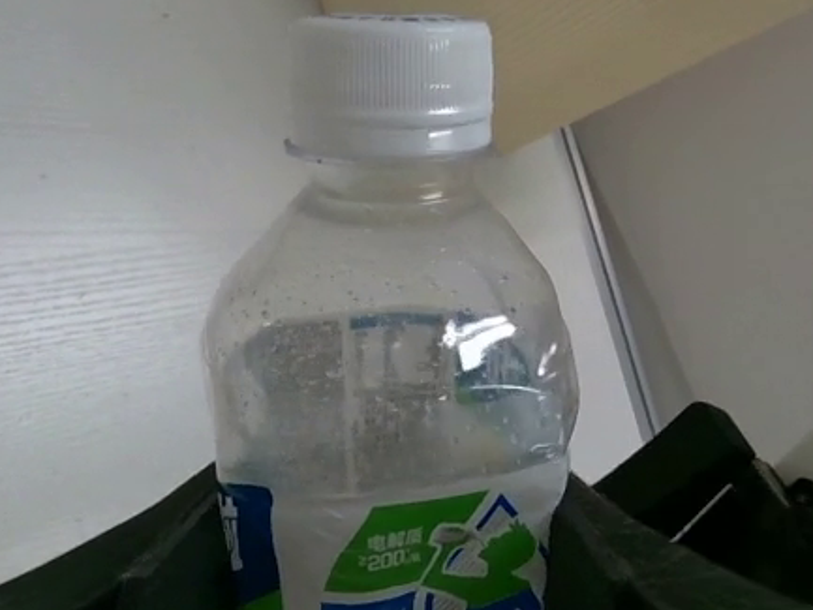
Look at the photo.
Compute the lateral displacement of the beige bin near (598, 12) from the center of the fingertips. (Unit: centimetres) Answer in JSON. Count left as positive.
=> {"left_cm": -9.8}
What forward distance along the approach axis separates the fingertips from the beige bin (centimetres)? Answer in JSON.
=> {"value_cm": 31.7}
